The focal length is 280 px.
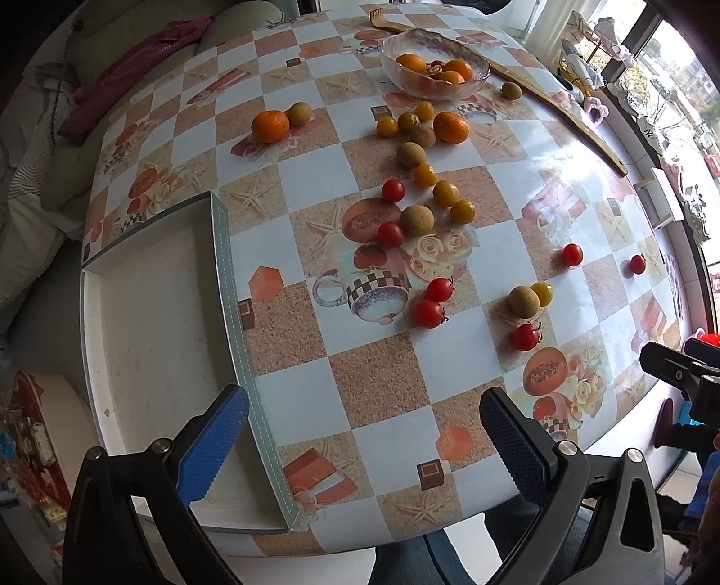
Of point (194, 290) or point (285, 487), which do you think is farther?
point (194, 290)

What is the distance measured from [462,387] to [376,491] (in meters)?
0.113

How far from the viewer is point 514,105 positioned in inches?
9.82

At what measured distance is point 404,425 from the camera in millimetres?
206

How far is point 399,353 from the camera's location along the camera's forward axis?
8.45 inches

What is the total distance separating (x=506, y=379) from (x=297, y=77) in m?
0.417

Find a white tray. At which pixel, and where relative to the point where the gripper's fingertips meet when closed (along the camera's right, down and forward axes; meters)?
(156, 315), offset (-0.202, -0.027, 0.088)

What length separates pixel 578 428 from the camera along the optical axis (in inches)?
7.52

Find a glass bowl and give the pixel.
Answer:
(434, 68)

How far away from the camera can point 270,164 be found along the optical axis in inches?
9.50

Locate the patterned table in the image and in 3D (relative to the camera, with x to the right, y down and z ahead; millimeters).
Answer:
(314, 179), at (-45, -118, 237)

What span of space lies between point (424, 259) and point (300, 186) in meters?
0.131

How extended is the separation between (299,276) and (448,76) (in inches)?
10.72

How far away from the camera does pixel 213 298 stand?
22.0 centimetres

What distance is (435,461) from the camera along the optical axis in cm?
19.7

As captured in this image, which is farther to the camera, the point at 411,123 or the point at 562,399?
the point at 411,123

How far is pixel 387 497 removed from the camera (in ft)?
0.634

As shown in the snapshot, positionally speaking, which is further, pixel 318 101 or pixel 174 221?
pixel 318 101

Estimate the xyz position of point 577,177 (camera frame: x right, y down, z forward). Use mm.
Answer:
(259, -156, 234)

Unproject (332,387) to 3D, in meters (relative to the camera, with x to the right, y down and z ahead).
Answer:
(-0.024, 0.063, 0.212)
